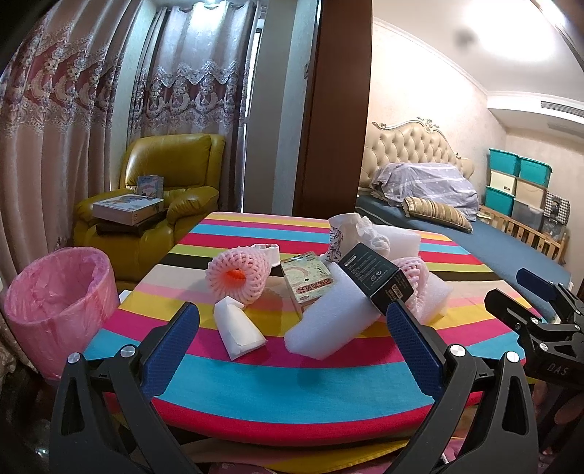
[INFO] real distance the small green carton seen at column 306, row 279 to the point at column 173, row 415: 20.8 cm
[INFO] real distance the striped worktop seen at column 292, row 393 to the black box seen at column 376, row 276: 13.6 cm
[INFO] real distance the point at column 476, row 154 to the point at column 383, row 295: 345.1 cm
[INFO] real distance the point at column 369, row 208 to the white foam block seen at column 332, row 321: 179.9 cm
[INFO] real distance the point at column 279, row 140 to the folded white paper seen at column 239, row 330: 156.4 cm
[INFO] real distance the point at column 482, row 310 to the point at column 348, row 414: 32.5 cm
